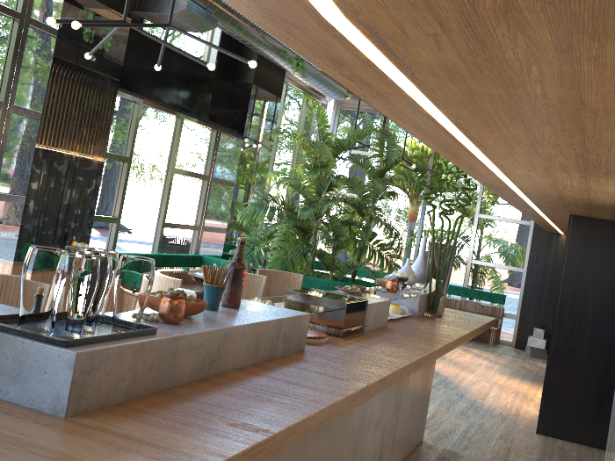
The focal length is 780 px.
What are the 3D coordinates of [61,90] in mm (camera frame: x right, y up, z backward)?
(-2235, 1283, -7109)

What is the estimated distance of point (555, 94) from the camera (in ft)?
6.66

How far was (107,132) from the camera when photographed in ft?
25.8

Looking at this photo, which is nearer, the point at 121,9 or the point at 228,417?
the point at 228,417

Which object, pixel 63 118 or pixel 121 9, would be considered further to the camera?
pixel 121 9

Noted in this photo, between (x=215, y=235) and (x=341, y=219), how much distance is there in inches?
79.2

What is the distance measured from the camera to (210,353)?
248 cm

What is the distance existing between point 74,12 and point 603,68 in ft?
20.6

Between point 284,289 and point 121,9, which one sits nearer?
point 284,289

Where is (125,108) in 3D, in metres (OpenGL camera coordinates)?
(-2.05, 1.38, -8.79)

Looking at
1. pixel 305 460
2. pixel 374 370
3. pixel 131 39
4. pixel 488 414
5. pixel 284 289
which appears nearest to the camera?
pixel 374 370

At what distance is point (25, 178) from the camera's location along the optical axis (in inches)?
274

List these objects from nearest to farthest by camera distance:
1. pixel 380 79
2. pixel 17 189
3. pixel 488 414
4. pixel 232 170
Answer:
pixel 380 79, pixel 17 189, pixel 488 414, pixel 232 170

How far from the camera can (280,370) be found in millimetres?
2770

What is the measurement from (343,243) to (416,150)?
4.36 metres

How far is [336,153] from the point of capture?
11.2m

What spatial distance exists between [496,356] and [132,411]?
1052 cm

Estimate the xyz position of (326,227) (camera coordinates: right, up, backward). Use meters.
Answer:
(0.26, 0.04, -10.82)

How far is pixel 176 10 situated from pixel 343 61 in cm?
595

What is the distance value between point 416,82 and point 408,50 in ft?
1.21

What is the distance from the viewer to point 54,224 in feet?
24.1

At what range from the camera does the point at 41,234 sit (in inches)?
284

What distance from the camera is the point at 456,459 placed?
5897 mm
